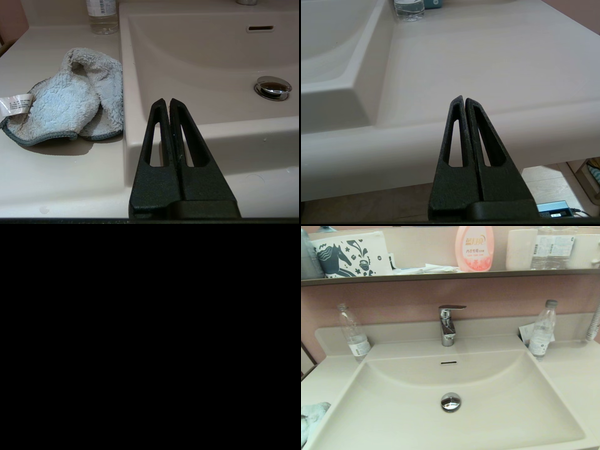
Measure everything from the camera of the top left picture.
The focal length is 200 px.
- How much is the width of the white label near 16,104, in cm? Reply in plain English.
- The white label near 16,104 has a width of 2.0 centimeters.
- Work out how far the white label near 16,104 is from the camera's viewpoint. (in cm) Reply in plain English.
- The camera sees the white label near 16,104 at a depth of 20.5 centimeters.
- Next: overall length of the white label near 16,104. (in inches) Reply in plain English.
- Measured along its longest side, the white label near 16,104 is about 1.2 inches.
